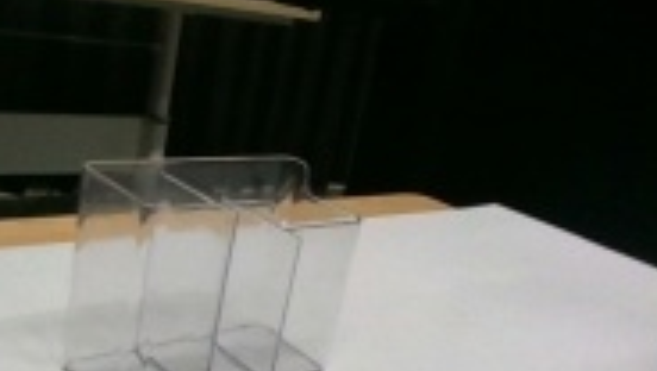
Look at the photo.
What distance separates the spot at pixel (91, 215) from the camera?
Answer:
321 millimeters.
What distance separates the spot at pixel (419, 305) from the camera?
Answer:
531 millimeters.
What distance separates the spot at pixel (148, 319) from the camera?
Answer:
310 millimeters.
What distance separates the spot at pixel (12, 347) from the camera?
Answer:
360 millimeters.
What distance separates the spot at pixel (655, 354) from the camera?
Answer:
532 millimeters.
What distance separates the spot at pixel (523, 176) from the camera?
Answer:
1582 millimeters.
